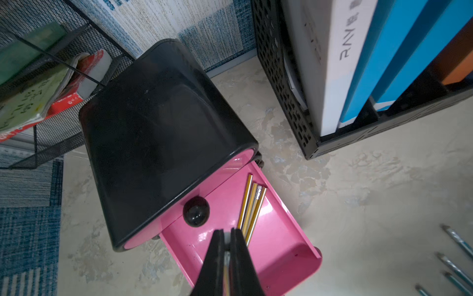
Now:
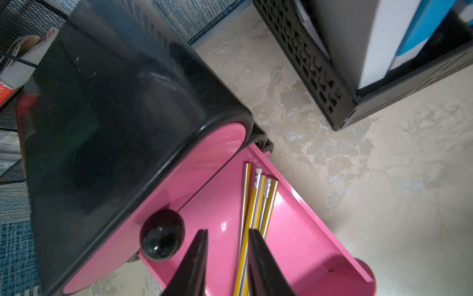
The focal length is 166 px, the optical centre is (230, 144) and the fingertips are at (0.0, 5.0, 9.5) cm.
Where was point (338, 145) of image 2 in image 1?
[308, 170]
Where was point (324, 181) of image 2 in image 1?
[296, 194]
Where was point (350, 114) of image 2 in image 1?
[315, 151]
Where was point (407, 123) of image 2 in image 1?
[351, 161]
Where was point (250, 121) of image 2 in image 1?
[257, 148]
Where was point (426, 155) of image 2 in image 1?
[360, 183]
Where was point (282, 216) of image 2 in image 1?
[266, 214]
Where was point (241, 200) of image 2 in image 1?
[240, 200]
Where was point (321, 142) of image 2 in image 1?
[297, 166]
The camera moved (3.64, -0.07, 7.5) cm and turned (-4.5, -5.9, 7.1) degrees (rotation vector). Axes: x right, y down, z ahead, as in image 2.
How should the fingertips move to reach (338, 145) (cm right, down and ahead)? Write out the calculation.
Same point in image 1: (308, 170)
Lens distortion: small
With the camera's turn undone = (308, 170) rotated by (4.5, 5.9, -7.1) degrees = (331, 147)
Disparity in x = 331 - 338 = -7 px, too small to triangulate
Depth: about 21.4 cm
Right of the camera = (x - centre x) * depth / focal length = (338 - 230) * 21.4 / 166 = 13.9 cm
Down from the camera = (y - centre y) * depth / focal length = (145 - 144) * 21.4 / 166 = 0.1 cm
Offset = (right, down, depth) - fingertips = (13.9, 0.1, 21.4) - (0.0, 5.0, 9.5) = (13.9, -4.9, 11.9) cm
Is that point where the fingertips would close? no
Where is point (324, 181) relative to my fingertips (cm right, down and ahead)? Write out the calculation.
Same point in image 1: (296, 194)
Lens distortion: small
With the camera's turn undone = (296, 194) rotated by (4.5, 5.9, -7.1) degrees = (320, 172)
Disparity in y = 172 - 181 = -9 px, too small to triangulate
Depth: about 21.3 cm
Right of the camera: about 12.2 cm
Down from the camera: about 4.4 cm
Offset = (right, down, depth) - fingertips = (12.2, 4.4, 21.3) - (0.0, 5.0, 9.5) = (12.2, -0.6, 11.8) cm
Is that point where the fingertips would close? no
